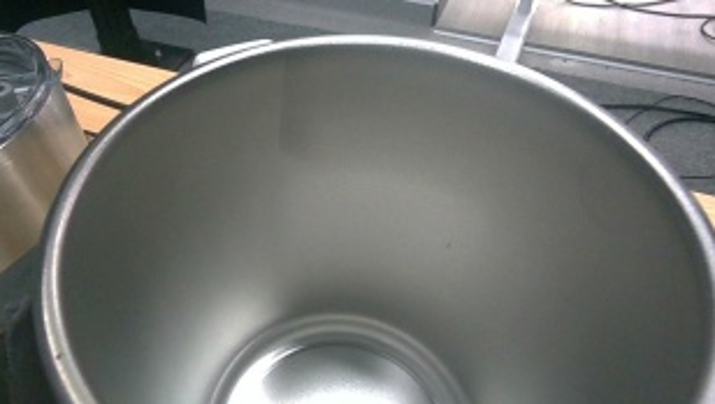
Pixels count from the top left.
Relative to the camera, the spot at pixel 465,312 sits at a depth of 11.1 cm.
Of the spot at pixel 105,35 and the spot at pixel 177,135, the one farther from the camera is the spot at pixel 105,35.
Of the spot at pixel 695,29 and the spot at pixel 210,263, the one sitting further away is the spot at pixel 695,29.
